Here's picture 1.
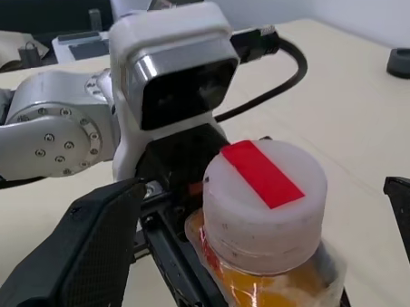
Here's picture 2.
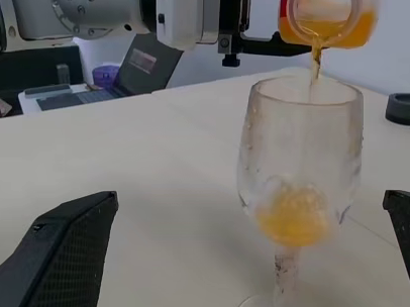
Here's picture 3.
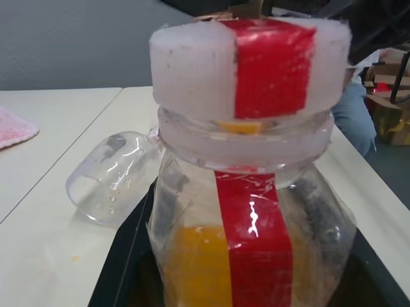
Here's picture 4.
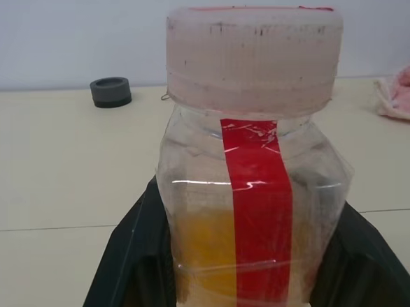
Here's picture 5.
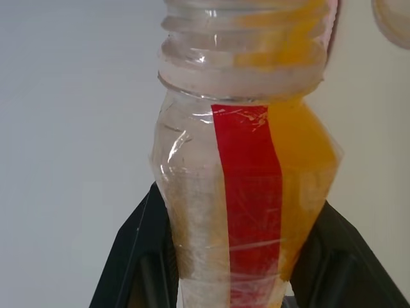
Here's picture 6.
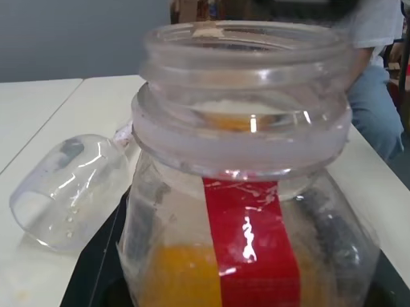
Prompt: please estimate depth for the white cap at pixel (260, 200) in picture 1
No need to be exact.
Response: ~0.11 metres

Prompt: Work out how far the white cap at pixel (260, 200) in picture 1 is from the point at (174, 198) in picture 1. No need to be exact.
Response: ~0.07 metres

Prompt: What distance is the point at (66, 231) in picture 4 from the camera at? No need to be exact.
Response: ~0.22 metres

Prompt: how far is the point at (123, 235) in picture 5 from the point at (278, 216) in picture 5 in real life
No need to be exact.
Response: ~0.04 metres

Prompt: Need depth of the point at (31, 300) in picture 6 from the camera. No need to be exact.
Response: ~0.20 metres

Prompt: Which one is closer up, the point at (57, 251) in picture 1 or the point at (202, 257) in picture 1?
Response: The point at (57, 251) in picture 1

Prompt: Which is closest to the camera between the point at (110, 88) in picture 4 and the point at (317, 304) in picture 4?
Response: The point at (317, 304) in picture 4

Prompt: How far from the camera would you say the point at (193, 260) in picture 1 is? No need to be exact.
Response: ~0.13 metres

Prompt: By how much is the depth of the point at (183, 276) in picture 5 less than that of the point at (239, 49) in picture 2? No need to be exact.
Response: 0.20 metres

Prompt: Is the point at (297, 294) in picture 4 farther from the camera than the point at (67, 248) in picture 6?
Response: No

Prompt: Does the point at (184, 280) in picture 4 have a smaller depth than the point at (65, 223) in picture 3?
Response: Yes

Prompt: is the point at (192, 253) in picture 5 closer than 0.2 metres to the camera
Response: Yes

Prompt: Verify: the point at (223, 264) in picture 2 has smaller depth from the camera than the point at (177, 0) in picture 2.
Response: No

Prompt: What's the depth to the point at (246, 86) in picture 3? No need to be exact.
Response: ~0.06 metres

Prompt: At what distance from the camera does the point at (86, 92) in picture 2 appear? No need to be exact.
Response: ~1.04 metres

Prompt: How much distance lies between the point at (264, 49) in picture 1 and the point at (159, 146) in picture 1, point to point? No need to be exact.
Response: ~0.07 metres

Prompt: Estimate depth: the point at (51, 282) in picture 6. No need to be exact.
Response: ~0.21 metres

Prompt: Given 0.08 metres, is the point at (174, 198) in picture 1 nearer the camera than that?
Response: No

